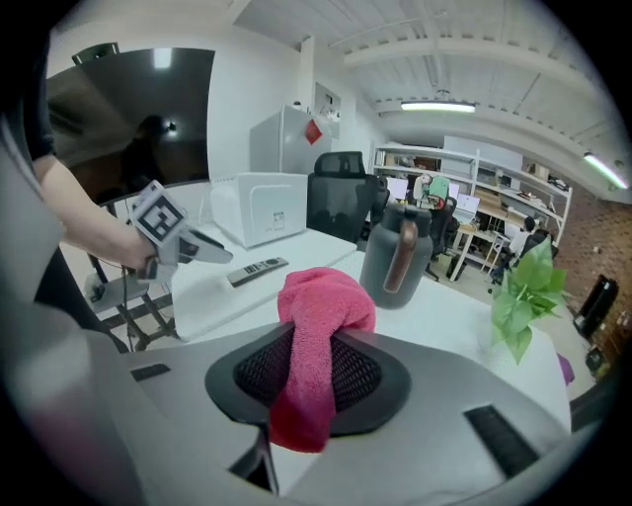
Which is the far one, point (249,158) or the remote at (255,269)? point (249,158)
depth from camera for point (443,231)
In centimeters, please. 125.3 centimeters
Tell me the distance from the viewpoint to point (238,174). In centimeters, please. 39.3 centimeters
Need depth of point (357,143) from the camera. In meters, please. 2.253 meters
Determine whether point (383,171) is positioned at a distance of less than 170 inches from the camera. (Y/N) Y
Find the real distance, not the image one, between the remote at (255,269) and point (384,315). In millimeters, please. 324 millimeters
